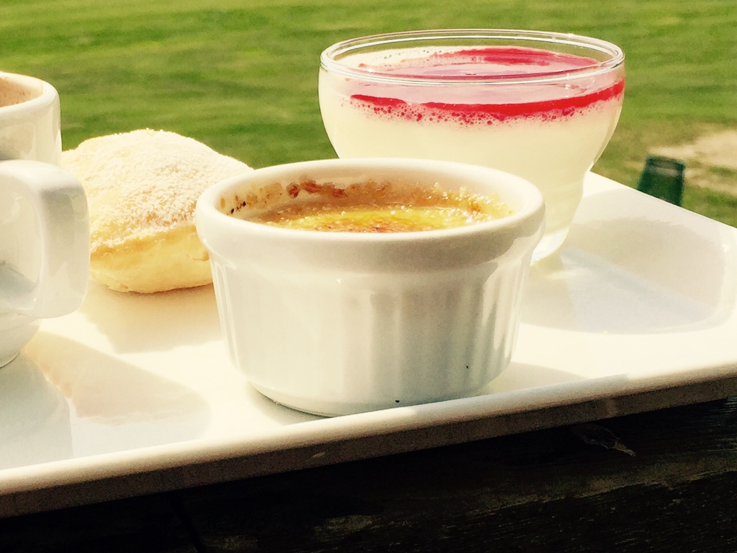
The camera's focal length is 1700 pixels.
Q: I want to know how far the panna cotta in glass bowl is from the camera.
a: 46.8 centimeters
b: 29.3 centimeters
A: a
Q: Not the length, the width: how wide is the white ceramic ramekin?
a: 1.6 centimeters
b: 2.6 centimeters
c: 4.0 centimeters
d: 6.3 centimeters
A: d
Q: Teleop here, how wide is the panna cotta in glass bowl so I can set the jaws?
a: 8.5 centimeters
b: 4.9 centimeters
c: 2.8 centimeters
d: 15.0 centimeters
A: a
